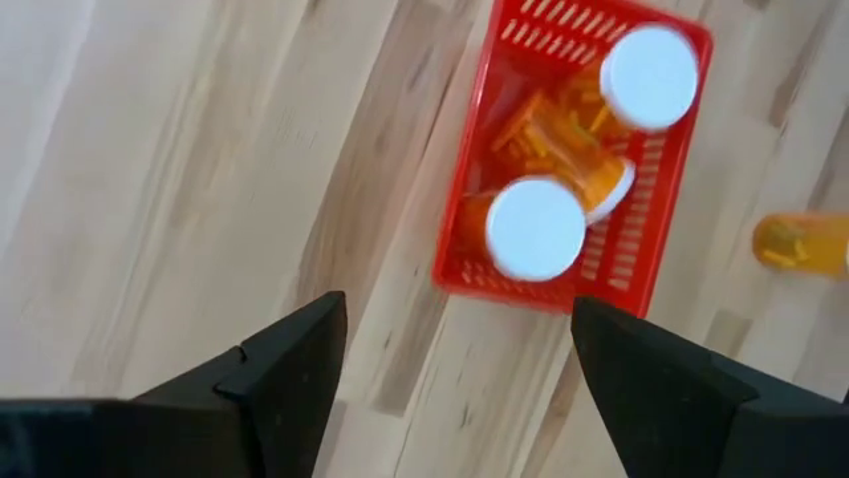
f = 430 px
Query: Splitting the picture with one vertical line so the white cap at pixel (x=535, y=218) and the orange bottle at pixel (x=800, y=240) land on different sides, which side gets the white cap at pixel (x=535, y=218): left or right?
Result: left
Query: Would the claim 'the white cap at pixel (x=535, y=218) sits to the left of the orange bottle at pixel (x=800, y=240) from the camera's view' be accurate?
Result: yes
